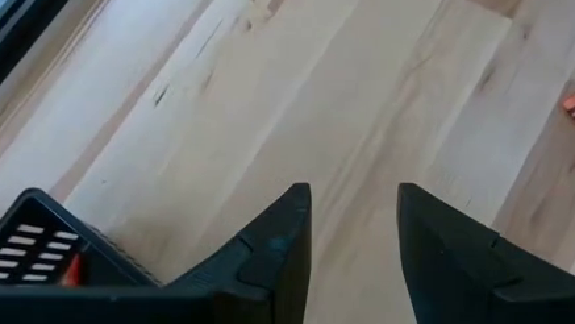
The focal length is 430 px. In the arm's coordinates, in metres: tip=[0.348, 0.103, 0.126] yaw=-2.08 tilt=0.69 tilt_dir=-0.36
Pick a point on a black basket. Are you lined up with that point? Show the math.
Black basket: pixel (21, 253)
Going straight down, the gripper lands at: (369, 245)
Gap right in the picture: about -0.179 m
Gap up in the picture: about -0.006 m
Picture right, in the arm's axes = (cos(yaw), sin(yaw)) = (cos(-2.08), sin(-2.08)) = (-0.487, -0.873)
Picture up, in the arm's axes = (-sin(yaw), cos(yaw)) = (0.873, -0.487)
Move = gap right * picture right + gap up * picture up = -0.179 * (-0.487, -0.873) + (-0.006) * (0.873, -0.487) = (0.082, 0.159) m
New position = tip + move = (0.348, 0.103) + (0.082, 0.159) = (0.430, 0.262) m
Distance to move = sqrt(0.082^2 + 0.159^2) = 0.179 m
Lined up (within 0.02 m)? 0.179 >= 0.02, so no
